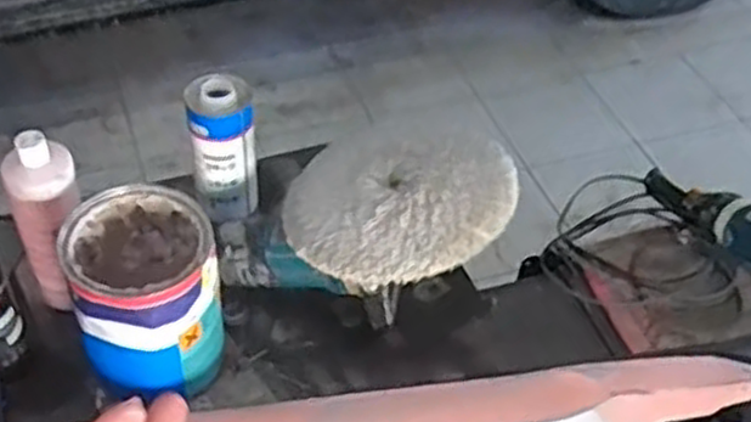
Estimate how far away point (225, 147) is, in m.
1.114
